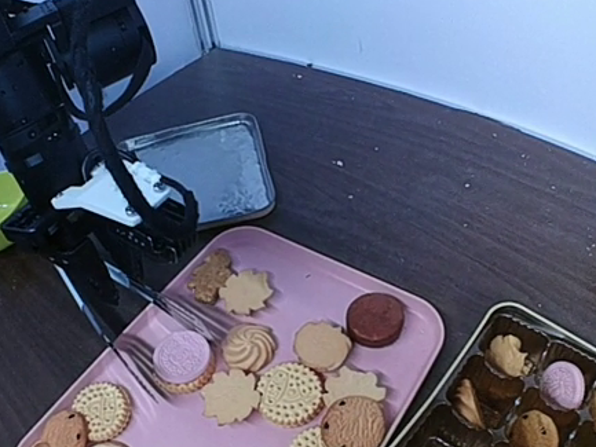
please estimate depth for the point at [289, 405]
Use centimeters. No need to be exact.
approx. 30 cm
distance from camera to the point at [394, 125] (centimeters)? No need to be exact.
approx. 54 cm
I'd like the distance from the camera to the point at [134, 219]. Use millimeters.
approx. 258 mm
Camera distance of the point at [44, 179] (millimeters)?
approx. 266 mm
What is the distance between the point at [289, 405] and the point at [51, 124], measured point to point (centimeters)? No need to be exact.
approx. 24 cm
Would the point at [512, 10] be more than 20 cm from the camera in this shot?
yep
